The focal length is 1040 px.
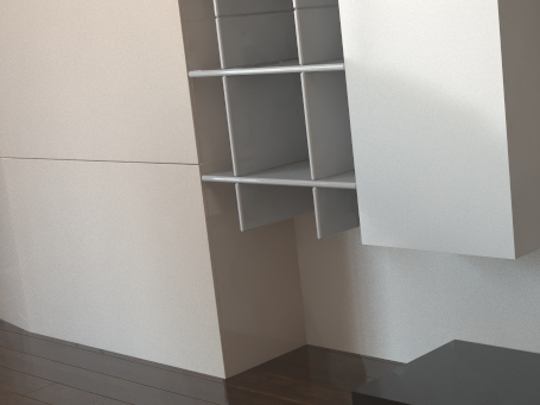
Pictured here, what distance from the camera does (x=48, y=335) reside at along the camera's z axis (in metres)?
4.10

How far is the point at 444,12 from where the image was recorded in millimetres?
2479

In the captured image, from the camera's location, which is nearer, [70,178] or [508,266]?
[508,266]

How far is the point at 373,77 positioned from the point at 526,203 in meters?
0.51

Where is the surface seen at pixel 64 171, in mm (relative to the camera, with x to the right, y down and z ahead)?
(-726, -109, 3788)

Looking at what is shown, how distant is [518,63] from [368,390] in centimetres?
97

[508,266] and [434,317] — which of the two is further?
[434,317]

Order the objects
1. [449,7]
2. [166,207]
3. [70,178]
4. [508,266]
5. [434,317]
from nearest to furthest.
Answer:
[449,7], [508,266], [434,317], [166,207], [70,178]

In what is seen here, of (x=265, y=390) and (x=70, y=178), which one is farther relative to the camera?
(x=70, y=178)

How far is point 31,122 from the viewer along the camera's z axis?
3877mm

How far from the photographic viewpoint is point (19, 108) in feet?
12.8

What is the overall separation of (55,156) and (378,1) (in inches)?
63.7

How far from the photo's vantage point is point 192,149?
3.25 m

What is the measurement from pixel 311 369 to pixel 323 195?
0.71m

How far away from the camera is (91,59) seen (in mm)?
3534

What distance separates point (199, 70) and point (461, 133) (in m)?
0.97

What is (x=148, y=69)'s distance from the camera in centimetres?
333

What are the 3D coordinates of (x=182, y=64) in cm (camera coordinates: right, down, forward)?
(-26, -42, 321)

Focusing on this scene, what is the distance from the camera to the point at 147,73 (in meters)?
3.34

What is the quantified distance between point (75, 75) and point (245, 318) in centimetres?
102

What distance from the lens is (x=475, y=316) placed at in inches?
121

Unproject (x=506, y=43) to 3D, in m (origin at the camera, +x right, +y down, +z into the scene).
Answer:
(0.55, -0.37, 2.40)

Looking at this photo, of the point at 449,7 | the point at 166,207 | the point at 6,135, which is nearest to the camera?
the point at 449,7
